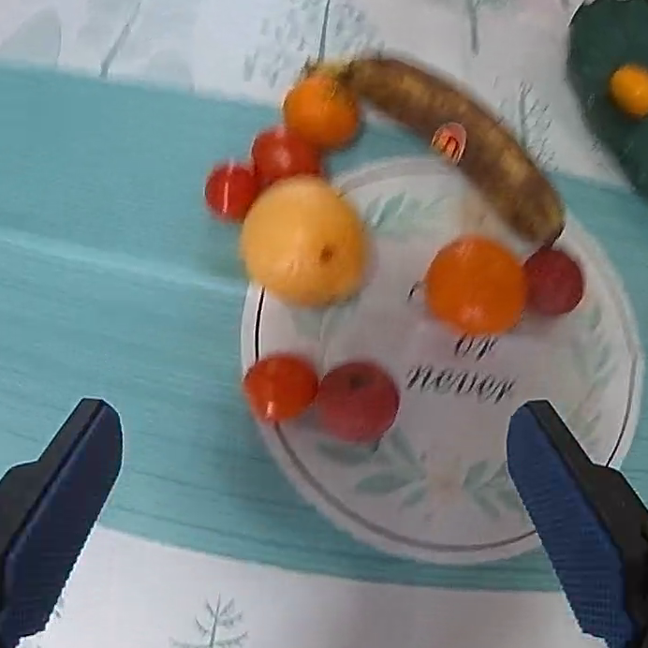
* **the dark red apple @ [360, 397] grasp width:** 3.3 centimetres.
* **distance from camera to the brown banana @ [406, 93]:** 29.3 centimetres.
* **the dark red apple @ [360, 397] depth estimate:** 21.7 centimetres.
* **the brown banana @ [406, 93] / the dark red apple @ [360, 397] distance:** 16.2 centimetres.
